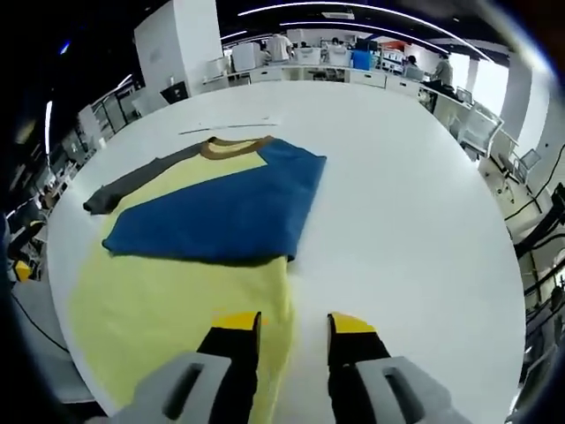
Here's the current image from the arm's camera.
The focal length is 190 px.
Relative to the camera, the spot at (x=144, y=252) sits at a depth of 17.0cm.
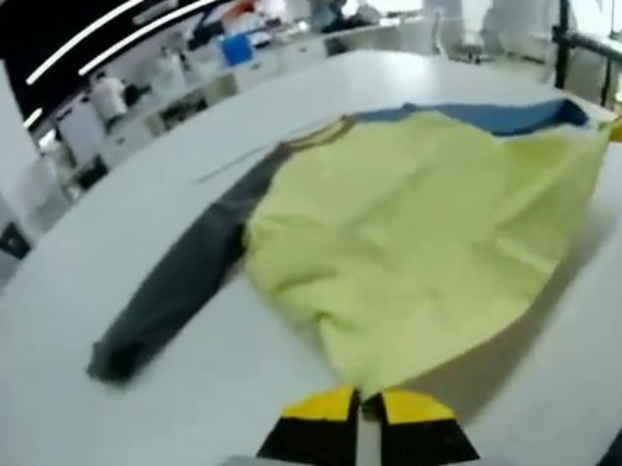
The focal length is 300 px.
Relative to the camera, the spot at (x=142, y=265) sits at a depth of 35.2cm.
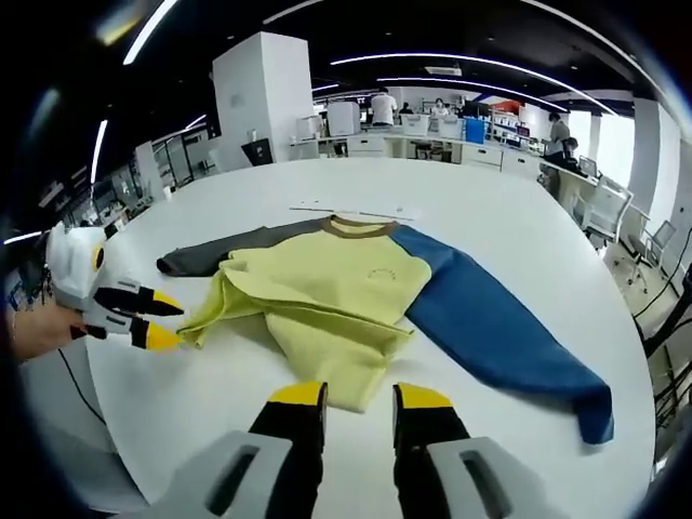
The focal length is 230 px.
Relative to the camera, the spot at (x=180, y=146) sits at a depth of 400.3cm.
